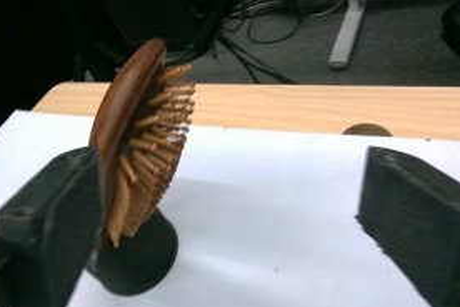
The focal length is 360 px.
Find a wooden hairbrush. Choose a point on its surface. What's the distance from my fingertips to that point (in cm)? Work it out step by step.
Where the fingertips would meet: at (228, 165), depth ≈ 11.2 cm
Wooden hairbrush: at (142, 119), depth ≈ 16.7 cm
Ahead = object depth − fingertip depth = 16.7 − 11.2 = 5.5 cm
Right of the fingertips ≈ -3.5 cm
Down from the fingertips ≈ -1.8 cm
Distance = √(ahead² + right² + down²) = √(5.5² + (-3.5)² + (-1.8)²) = 6.8 cm
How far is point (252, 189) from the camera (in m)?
0.348
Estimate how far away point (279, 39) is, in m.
1.638
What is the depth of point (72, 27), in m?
1.463
